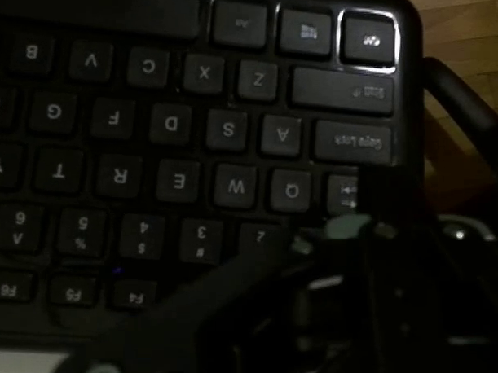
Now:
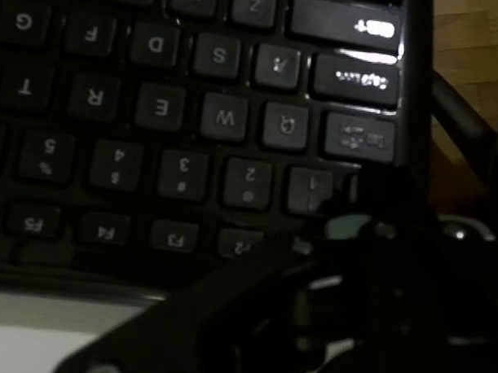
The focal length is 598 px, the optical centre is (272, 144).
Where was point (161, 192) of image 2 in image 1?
[182, 258]
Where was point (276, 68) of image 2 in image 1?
[280, 136]
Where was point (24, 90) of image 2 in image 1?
[57, 174]
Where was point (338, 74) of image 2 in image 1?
[336, 138]
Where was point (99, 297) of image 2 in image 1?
hidden
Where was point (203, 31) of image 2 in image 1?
[212, 107]
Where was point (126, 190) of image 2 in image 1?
[152, 259]
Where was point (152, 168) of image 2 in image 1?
[174, 237]
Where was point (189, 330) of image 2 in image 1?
on the gripper
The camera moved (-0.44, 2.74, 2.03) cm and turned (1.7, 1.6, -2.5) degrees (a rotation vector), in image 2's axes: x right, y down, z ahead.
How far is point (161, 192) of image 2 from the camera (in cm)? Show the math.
In image 1: (182, 258)
Lens distortion: small
Corrected for the turn = (182, 258) rotated by (-1.7, -1.6, 2.5) degrees = (159, 273)
Parallax in y = 273 - 192 = 81 px
Pixels from centre = 273 - 144 = 129 px
Depth = (focal length * move down - pixels from centre * move ahead) / parallax = (598 * 2.74 - 129 * 2.03) / 81 = (1638.52 - 261.87) / 81 = 1376.65 / 81 = 17.0 cm
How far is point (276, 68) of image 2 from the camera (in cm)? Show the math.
In image 1: (280, 136)
Lens distortion: small
Corrected for the turn = (280, 136) rotated by (-1.7, -1.6, 2.5) degrees = (263, 154)
Parallax in y = 154 - 68 = 86 px
Pixels from centre = 154 - 144 = 10 px
Depth = (focal length * move down - pixels from centre * move ahead) / parallax = (598 * 2.74 - 10 * 2.03) / 86 = (1638.52 - 20.3) / 86 = 1618.22 / 86 = 18.8 cm
